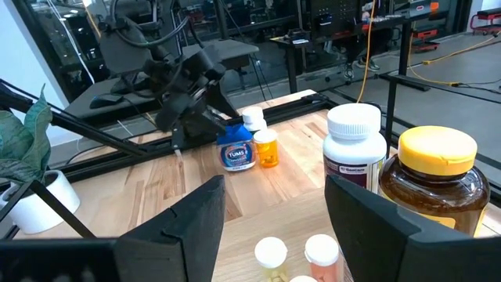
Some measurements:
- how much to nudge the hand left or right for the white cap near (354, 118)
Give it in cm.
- 8.3 centimetres right.
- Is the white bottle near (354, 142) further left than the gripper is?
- No.
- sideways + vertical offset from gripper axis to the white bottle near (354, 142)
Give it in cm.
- 8.4 centimetres right / 3.0 centimetres down.
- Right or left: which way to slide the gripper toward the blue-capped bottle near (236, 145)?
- Left.
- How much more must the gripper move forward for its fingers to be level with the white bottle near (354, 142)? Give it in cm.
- 13.2 centimetres.
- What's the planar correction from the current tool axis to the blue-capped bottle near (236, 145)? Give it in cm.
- 4.8 centimetres left / 11.8 centimetres down.
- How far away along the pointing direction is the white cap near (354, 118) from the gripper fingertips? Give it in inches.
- 5.4 inches.
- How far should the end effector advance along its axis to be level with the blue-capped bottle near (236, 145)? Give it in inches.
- 13.7 inches.
